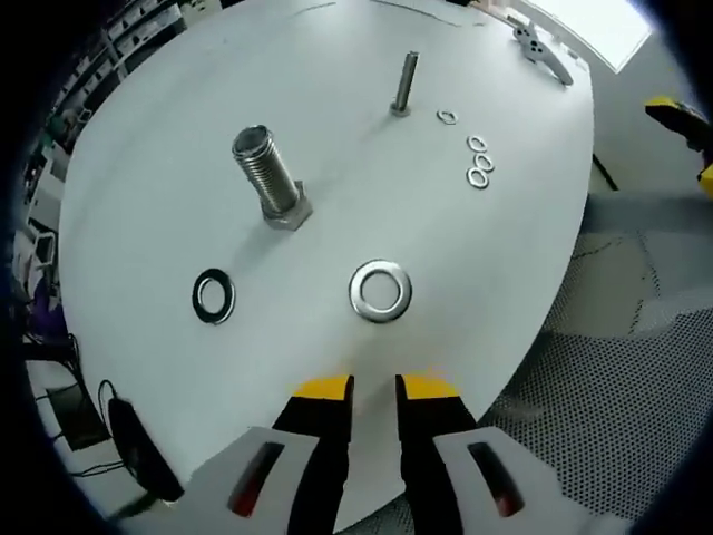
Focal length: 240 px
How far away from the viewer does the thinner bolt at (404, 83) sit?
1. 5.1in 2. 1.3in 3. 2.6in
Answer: 1
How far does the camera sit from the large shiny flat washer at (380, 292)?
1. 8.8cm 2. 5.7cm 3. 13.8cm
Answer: 3
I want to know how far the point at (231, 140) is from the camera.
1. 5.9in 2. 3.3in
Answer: 1
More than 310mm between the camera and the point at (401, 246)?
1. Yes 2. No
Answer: 2
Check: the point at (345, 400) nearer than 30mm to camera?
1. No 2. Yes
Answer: 1
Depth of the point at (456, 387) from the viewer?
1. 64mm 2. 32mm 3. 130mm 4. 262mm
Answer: 3
